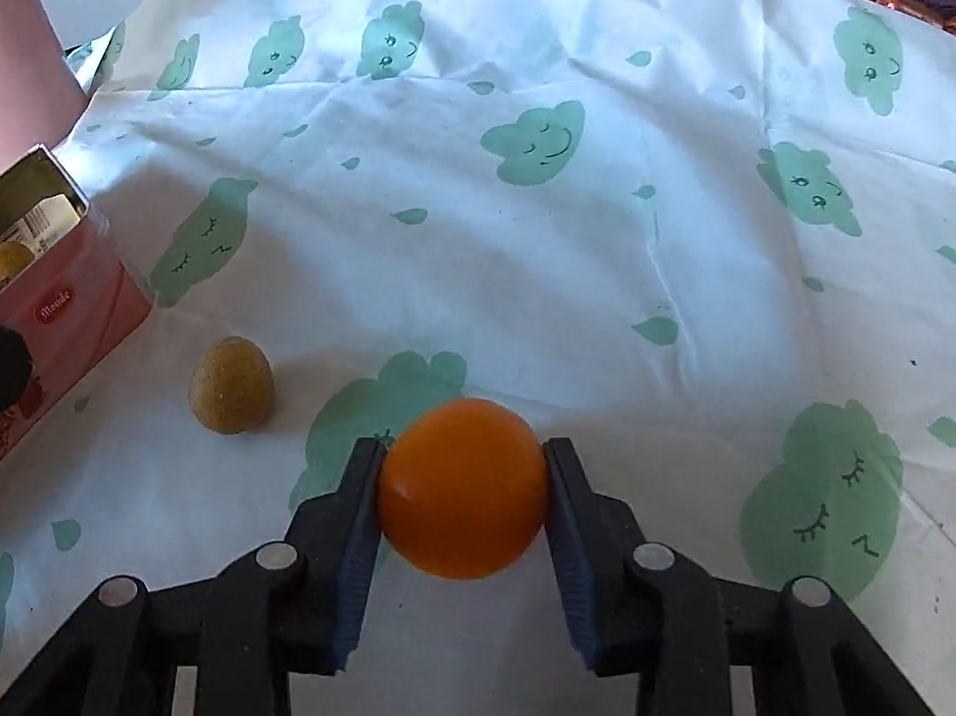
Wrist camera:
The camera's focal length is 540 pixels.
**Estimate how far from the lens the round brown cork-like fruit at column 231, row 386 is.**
133 mm.

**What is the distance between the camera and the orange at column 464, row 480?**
97 mm.

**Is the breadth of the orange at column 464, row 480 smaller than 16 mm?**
No.

